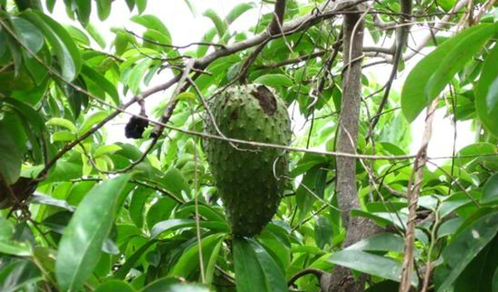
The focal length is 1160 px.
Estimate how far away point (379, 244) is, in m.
1.350
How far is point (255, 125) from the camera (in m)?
1.579
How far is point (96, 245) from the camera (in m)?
1.117
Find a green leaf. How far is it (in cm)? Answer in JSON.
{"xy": [429, 70], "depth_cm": 129.4}
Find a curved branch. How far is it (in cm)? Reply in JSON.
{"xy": [305, 273], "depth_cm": 160.4}
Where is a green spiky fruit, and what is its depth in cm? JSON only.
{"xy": [248, 163], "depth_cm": 156.3}
